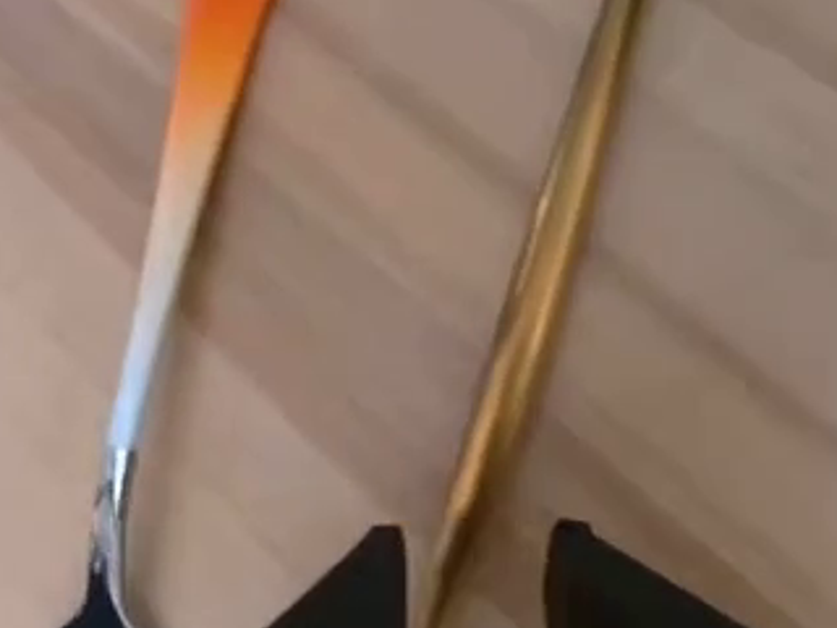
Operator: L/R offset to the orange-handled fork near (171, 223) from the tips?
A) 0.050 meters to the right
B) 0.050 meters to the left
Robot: B
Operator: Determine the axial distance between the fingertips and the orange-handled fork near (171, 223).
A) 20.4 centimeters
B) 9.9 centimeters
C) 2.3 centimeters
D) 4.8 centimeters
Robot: D
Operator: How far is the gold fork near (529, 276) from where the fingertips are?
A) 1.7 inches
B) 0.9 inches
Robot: A
